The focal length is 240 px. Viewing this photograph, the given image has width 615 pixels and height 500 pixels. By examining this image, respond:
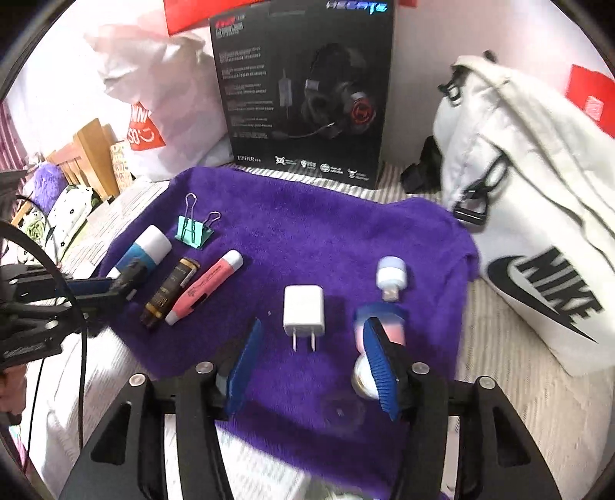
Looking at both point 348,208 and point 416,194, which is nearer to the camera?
point 348,208

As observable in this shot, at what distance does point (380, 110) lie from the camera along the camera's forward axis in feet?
0.651

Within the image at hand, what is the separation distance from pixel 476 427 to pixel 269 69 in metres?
0.319

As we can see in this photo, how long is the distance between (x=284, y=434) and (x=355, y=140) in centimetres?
28.2

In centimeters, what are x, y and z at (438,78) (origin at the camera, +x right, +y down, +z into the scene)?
(15.9, -23.2, 20.0)

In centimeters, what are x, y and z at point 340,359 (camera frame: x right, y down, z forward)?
(2.0, 7.0, 15.8)

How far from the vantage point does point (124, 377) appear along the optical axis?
0.146 meters

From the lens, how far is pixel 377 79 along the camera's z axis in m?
0.172

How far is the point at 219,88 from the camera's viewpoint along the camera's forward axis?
0.227m

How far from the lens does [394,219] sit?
0.203m

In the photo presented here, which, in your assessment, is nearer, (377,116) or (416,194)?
(377,116)

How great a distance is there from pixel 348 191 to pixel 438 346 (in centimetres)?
20.6

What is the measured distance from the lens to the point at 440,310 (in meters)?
0.164

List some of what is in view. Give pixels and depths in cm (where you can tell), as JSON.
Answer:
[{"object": "pink-and-blue cap", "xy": [384, 318]}, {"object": "purple towel", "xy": [308, 239], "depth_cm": 22.5}, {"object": "white charger", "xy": [304, 312], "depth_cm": 15.5}, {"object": "small USB light", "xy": [391, 277], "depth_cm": 17.5}]

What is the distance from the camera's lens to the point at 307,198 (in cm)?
22.6

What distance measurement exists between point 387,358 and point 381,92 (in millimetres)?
230

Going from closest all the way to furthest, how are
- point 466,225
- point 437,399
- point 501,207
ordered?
1. point 437,399
2. point 501,207
3. point 466,225

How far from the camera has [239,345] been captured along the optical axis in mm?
90
